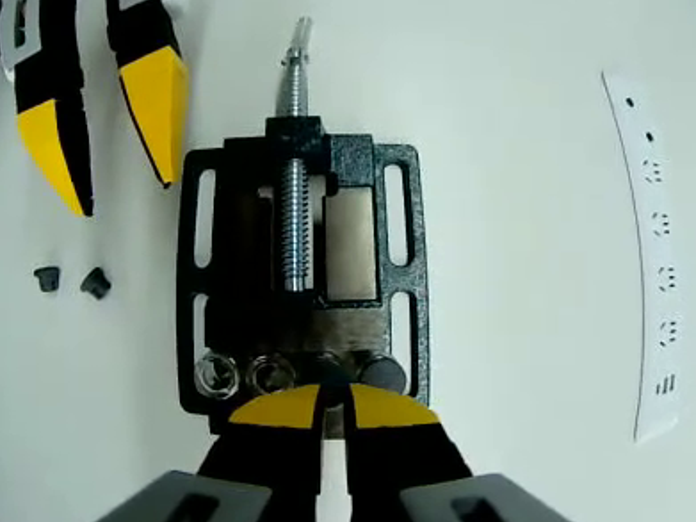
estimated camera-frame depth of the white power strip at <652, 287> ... 213 mm
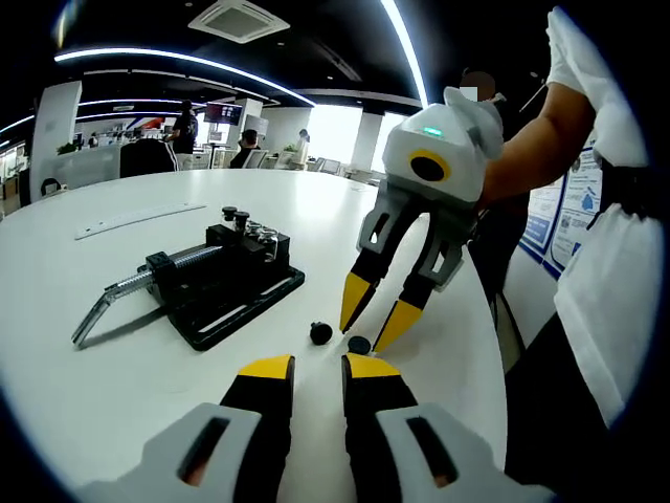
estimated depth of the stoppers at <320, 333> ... 170 mm
